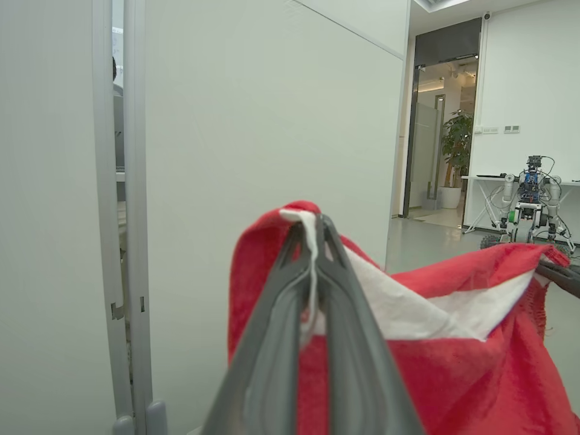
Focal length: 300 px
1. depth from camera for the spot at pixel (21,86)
46.8 centimetres.
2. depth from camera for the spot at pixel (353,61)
96.0 centimetres.
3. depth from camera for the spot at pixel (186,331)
73.8 centimetres.
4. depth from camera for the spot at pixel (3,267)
49.6 centimetres.
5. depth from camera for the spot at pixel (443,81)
412.7 centimetres.
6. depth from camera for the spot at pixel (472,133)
372.1 centimetres.
